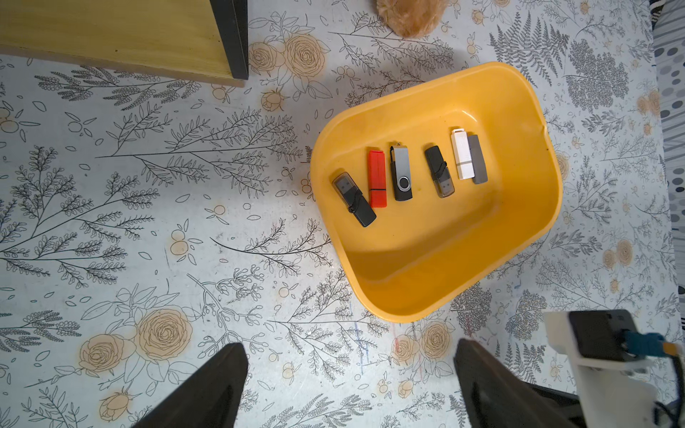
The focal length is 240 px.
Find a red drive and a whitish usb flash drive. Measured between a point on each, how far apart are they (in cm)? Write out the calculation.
Red drive: at (376, 156), depth ≈ 24.8 cm
Whitish usb flash drive: at (460, 141), depth ≈ 27.9 cm
Gap across the image ≈ 10.3 cm
Depth gap = 27.9 - 24.8 = 3.1 cm
Distance = sqrt(gap across the image^2 + depth gap^2) = sqrt(10.3^2 + 3.1^2) = 10.8 cm
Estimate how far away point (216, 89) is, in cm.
21.3
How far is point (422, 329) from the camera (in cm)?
26.7
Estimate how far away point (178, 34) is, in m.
0.197
